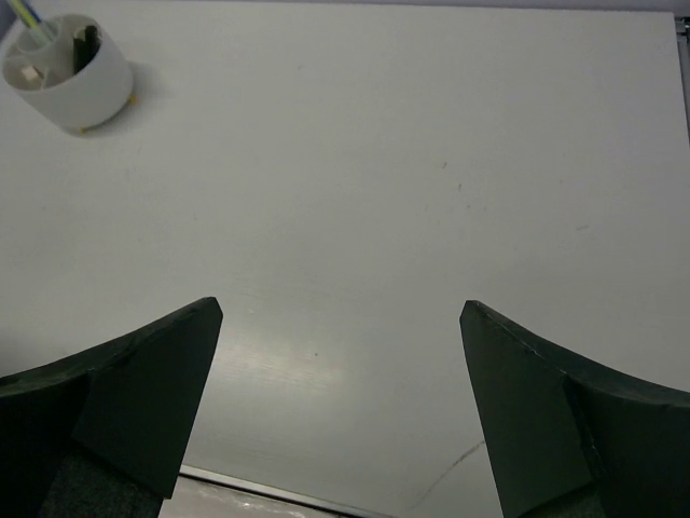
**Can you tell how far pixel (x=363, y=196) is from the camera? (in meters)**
In this image, the depth of pixel (x=363, y=196) is roughly 0.537 meters.

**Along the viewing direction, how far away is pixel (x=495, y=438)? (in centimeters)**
The z-distance from the camera to pixel (x=495, y=438) is 11.5 centimeters.

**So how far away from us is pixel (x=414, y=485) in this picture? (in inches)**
The camera sees pixel (x=414, y=485) at a depth of 16.0 inches.

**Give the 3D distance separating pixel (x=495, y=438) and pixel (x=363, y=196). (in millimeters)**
Pixel (x=495, y=438) and pixel (x=363, y=196) sit about 441 millimeters from each other.

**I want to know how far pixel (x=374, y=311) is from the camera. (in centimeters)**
The estimated depth of pixel (x=374, y=311) from the camera is 47.7 centimeters.

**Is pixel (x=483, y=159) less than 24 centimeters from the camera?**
No

